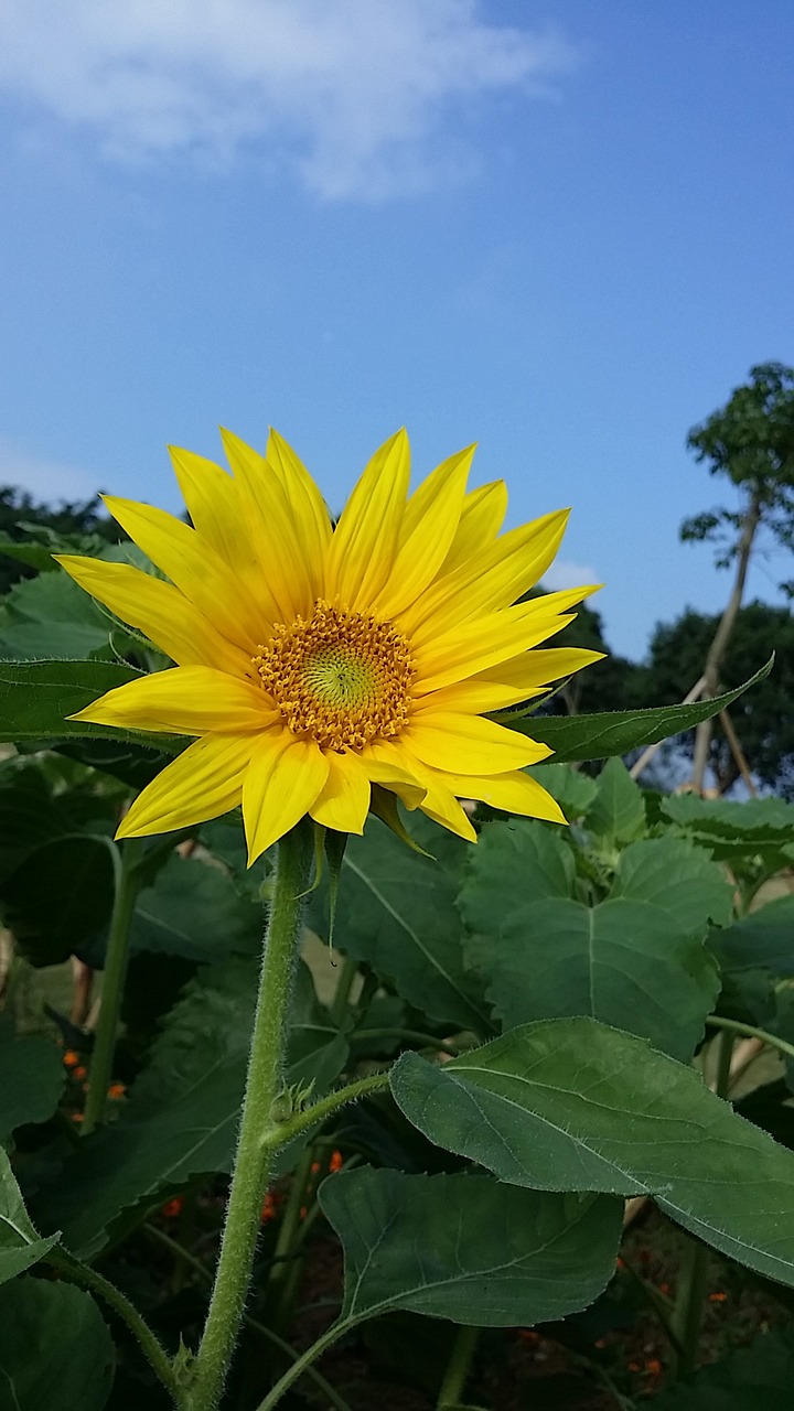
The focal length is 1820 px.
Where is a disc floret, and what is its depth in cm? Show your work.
Position in the image: (338, 678)
Endpoints: (263, 645), (408, 709)
Apparent size = √((408 − 263)² + (709 − 645)²) = 158 px
True size ≈ 4.8 cm
Distance = focal length × true size ÷ apparent size = 1820 × 4.8 ÷ 158 = 55.3 cm
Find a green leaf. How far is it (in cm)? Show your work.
Position in the image: (180, 1107)
Endpoints: (64, 1239), (298, 997)
Apparent size = √((298 − 64)² + (1239 − 997)²) = 337 px
True size ≈ 11.9 cm
Distance = focal length × true size ÷ apparent size = 1820 × 11.9 ÷ 337 = 64.3 cm
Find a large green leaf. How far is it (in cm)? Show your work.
Position in the image: (469, 1248)
Endpoints: (333, 1228), (613, 1261)
Apparent size = √((613 − 333)² + (1261 − 1228)²) = 282 px
True size ≈ 8.5 cm
Distance = focal length × true size ÷ apparent size = 1820 × 8.5 ÷ 282 = 54.9 cm
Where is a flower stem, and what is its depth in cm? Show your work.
Position in the image: (111, 983)
Endpoints: (92, 1130), (131, 840)
Apparent size = √((131 − 92)² + (1130 − 840)²) = 293 px
True size ≈ 12.0 cm
Distance = focal length × true size ÷ apparent size = 1820 × 12.0 ÷ 293 = 74.5 cm
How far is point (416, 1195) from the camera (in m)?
0.566
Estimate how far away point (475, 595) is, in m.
0.552
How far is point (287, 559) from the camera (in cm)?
54.7
